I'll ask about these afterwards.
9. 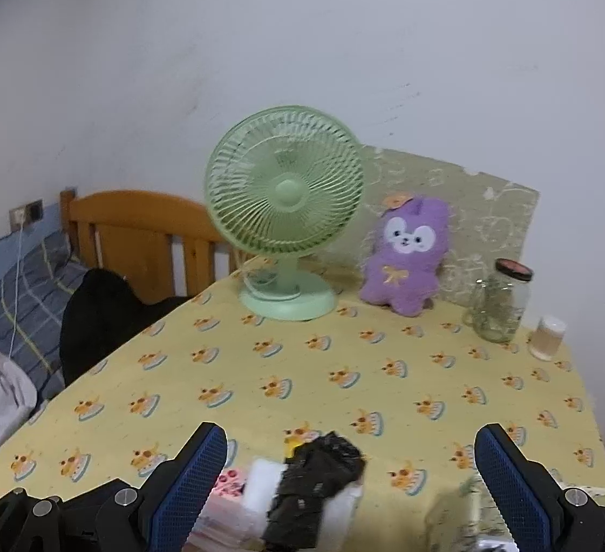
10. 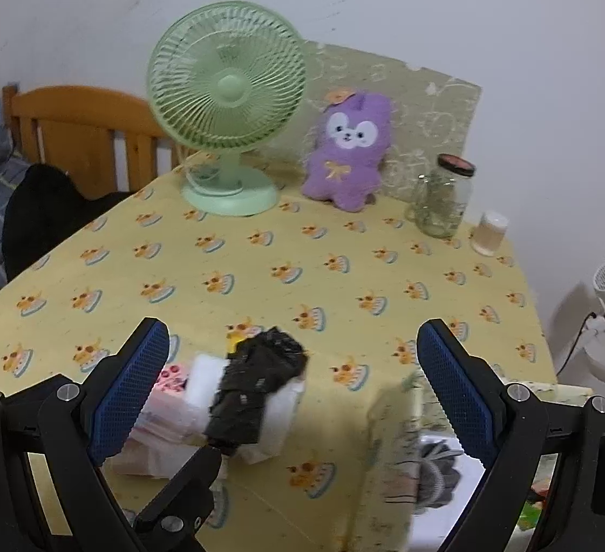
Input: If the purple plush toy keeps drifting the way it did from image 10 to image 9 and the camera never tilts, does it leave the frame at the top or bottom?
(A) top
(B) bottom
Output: (B) bottom
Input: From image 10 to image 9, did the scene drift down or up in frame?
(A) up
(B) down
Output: (B) down
